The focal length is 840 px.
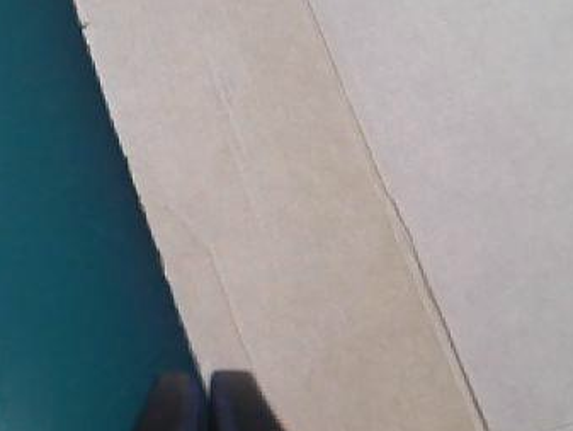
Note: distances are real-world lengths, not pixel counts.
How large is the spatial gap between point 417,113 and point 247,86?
0.065 meters

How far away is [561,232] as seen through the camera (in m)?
0.314

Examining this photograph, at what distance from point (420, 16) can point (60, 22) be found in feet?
0.467

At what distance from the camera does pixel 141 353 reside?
30.3cm

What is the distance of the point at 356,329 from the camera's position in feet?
1.003

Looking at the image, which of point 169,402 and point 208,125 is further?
point 208,125

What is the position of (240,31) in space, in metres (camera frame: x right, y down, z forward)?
(-0.018, -0.073, 0.332)

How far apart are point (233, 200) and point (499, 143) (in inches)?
3.92

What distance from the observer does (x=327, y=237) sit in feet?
1.027

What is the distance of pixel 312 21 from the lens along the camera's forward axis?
33.3 cm

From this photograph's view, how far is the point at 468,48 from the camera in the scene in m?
0.330

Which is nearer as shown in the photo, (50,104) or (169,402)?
(169,402)

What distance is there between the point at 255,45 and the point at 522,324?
143mm

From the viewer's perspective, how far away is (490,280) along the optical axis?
0.310 meters

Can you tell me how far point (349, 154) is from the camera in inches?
12.61

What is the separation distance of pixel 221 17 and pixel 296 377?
0.468 ft

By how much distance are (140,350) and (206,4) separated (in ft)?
0.456

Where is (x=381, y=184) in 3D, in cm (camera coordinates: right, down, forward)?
(3.5, -1.1, 31.8)

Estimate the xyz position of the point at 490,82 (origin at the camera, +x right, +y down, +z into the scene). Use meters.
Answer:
(0.076, -0.050, 0.327)

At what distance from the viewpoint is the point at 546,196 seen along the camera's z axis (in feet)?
1.039

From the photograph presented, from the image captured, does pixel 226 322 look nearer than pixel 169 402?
No
